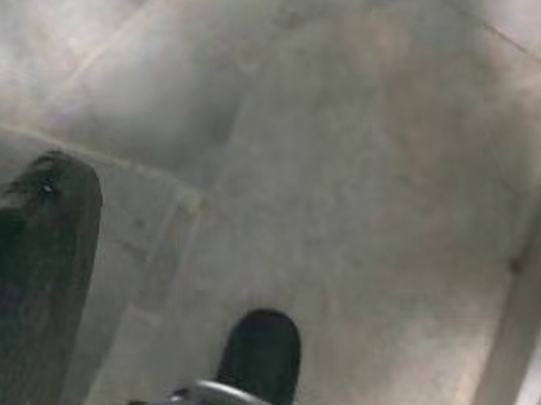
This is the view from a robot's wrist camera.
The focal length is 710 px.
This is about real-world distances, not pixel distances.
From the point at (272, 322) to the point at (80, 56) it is 29.9 cm.
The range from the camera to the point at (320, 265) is 65.6 cm.
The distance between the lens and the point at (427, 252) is 65.9 cm.
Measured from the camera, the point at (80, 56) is 64.5 cm away.
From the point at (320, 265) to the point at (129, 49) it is 26.5 cm.
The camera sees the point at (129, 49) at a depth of 64.6 cm.
